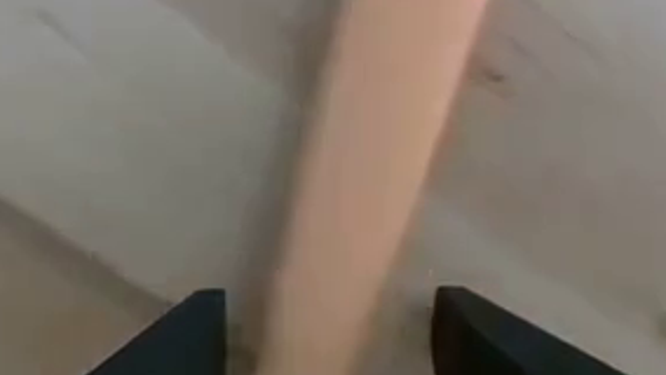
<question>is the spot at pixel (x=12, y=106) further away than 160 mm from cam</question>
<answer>No.</answer>
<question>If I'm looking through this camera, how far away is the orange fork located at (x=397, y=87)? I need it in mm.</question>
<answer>That's 109 mm.</answer>
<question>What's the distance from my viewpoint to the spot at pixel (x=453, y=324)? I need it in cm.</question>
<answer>Maybe 10.1 cm.</answer>
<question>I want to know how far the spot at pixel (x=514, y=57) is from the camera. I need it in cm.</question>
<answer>Close to 11.3 cm.</answer>
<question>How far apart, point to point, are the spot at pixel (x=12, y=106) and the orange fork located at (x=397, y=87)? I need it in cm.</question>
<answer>It's about 5.6 cm.</answer>
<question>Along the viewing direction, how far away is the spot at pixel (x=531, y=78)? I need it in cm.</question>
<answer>Approximately 11.3 cm.</answer>
